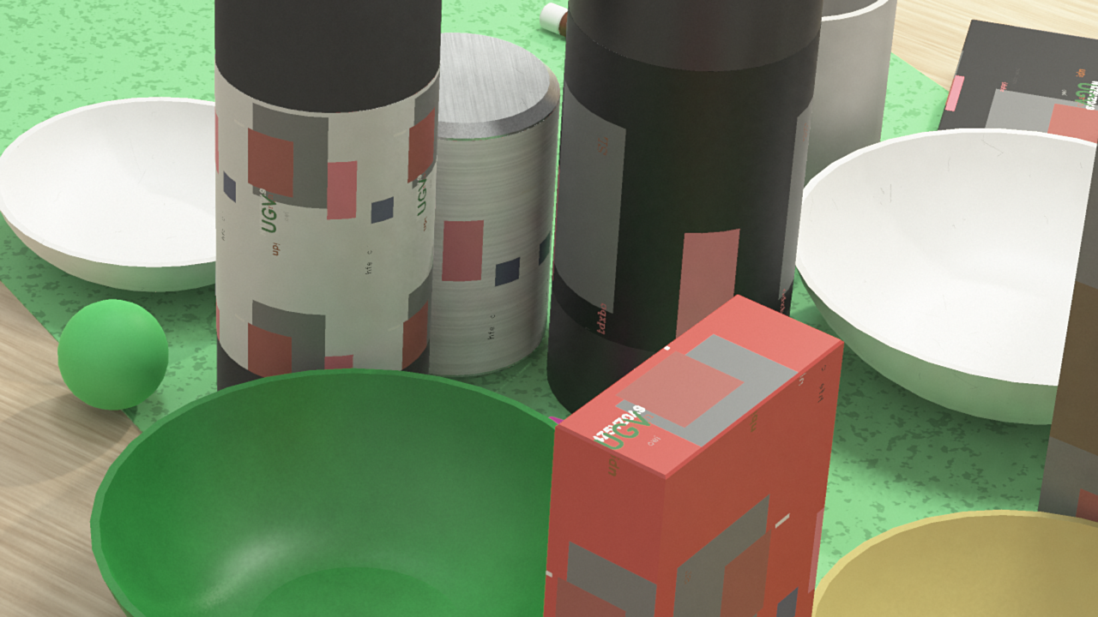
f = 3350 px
Input: Exceeds 0.09 m in width: the ball at pixel 112,355? Answer yes or no.
Output: No
